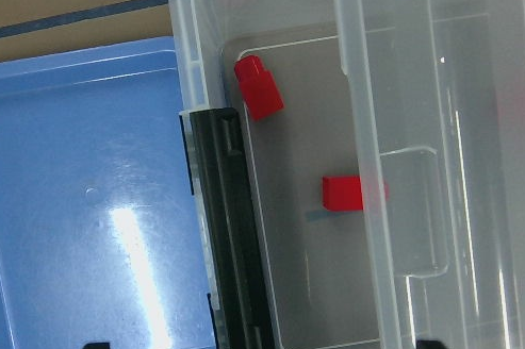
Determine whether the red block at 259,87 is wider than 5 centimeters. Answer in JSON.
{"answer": false}
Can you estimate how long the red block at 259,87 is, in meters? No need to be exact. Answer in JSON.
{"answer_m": 0.06}
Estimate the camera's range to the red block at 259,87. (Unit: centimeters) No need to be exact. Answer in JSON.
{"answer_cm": 45}
